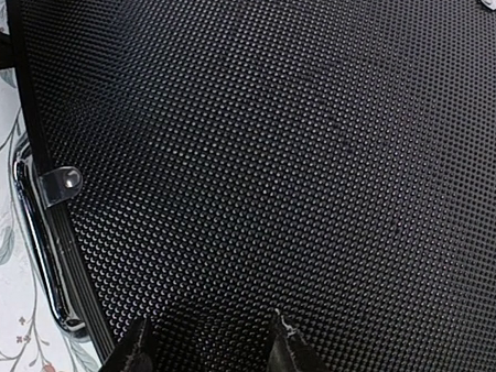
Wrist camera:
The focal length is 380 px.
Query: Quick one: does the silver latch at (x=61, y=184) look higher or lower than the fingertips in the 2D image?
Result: higher
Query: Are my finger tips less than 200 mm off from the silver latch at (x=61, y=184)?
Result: yes
